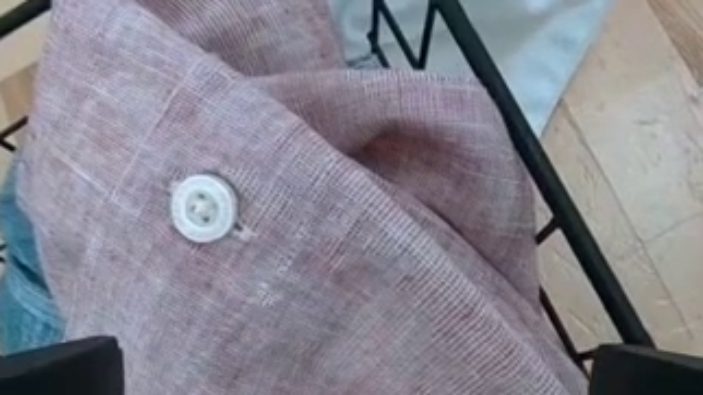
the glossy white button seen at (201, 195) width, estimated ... 0.013 metres.
